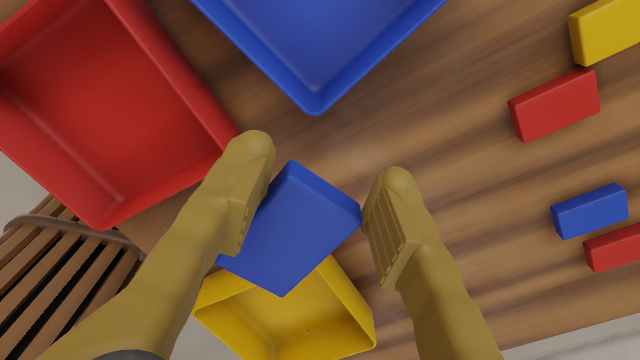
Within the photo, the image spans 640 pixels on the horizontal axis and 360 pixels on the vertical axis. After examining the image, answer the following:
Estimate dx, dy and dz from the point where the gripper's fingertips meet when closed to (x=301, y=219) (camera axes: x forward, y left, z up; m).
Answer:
(-0.004, 0.007, -0.014)

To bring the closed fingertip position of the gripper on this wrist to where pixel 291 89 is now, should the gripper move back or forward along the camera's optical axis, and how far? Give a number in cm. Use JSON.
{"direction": "forward", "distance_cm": 9.2}

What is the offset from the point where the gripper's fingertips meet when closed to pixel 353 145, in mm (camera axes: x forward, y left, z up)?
(154, -28, 30)

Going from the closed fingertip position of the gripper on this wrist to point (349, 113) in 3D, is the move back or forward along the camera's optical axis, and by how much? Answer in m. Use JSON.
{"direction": "forward", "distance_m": 0.139}

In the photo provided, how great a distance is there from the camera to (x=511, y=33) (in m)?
0.243

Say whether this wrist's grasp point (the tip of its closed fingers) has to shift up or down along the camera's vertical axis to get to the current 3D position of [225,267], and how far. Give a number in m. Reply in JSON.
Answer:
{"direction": "down", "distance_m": 0.035}

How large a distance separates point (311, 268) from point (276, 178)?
0.042 m

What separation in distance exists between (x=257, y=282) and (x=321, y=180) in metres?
0.054

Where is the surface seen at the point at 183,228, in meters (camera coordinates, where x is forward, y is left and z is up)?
(0.084, 0.033, -0.012)

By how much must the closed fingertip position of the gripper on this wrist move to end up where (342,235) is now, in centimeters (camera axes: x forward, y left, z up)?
(0.0, -0.9, -2.0)

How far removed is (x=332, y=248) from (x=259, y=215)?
32 mm

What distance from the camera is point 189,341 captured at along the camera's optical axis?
1720 millimetres

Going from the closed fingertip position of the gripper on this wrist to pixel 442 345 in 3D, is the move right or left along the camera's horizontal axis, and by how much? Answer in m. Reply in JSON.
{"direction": "right", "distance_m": 0.029}

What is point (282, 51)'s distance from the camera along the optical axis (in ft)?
0.812

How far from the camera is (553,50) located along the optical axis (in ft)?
0.816

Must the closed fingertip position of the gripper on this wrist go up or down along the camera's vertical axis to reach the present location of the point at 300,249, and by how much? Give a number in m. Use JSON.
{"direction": "down", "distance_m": 0.027}

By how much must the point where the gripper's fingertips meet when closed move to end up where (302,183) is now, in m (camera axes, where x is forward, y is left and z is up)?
(-0.011, 0.006, 0.000)

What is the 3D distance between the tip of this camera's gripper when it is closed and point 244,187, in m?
0.041

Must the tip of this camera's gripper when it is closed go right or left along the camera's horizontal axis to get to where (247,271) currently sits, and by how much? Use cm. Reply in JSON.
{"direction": "left", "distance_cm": 3.1}

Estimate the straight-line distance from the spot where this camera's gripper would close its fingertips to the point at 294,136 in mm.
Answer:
156
